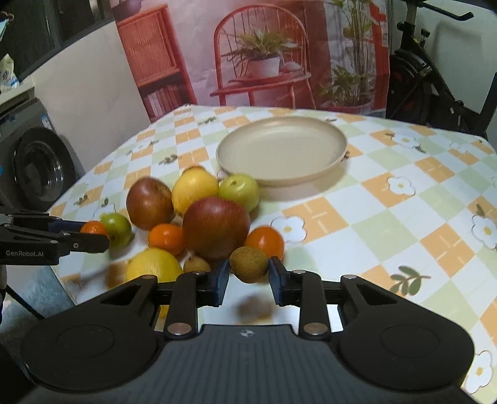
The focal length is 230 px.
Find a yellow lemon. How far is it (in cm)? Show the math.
Pixel: (195, 184)
Endpoints: (172, 200), (213, 175)
Apparent size = sqrt((213 - 172)^2 + (200 - 175)^2) = 48 px
Physical size: about 5.5 cm
Depth = focal length * physical size / apparent size = 230 * 5.5 / 48 = 26.4 cm
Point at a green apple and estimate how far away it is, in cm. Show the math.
Pixel: (240, 188)
Endpoints: (223, 180), (259, 198)
Apparent size = sqrt((259 - 223)^2 + (198 - 180)^2) = 40 px
Physical size: about 4.5 cm
Depth = focal length * physical size / apparent size = 230 * 4.5 / 40 = 25.9 cm
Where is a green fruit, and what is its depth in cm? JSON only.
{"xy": [116, 223], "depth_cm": 24.8}
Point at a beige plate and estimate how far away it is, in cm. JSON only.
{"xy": [285, 150], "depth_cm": 35.2}
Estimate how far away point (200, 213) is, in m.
0.20
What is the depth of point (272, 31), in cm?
75.2
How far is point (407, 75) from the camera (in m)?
0.89
